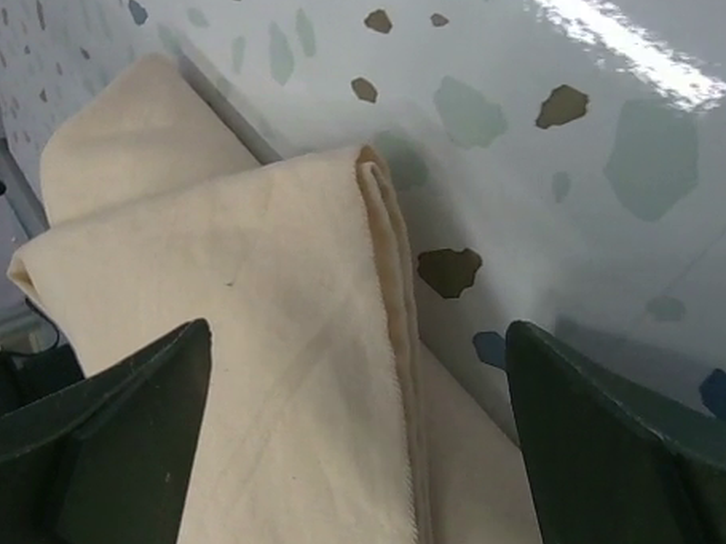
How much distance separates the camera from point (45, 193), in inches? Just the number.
10
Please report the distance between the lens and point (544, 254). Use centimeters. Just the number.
15
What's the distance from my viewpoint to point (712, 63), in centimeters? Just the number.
10
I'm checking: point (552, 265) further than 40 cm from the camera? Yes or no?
No.
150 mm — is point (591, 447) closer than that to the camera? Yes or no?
Yes.
